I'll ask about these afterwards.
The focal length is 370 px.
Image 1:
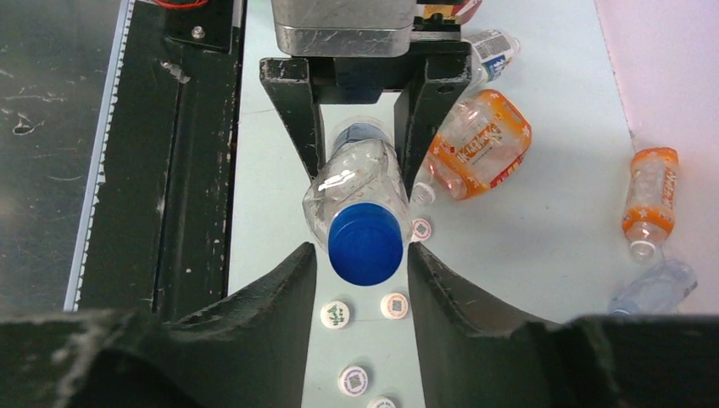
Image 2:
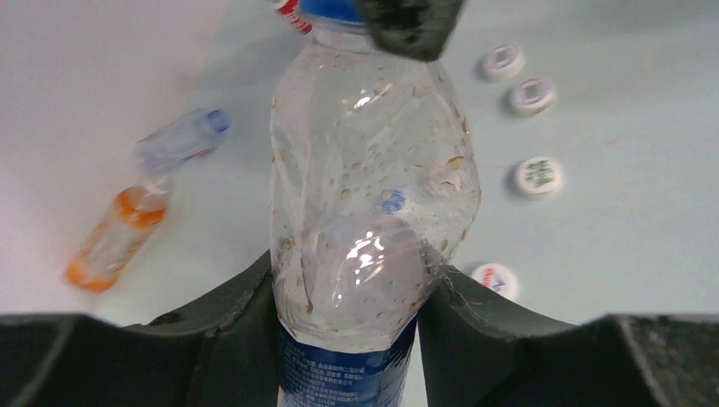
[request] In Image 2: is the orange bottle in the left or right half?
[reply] left
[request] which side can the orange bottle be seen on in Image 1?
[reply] right
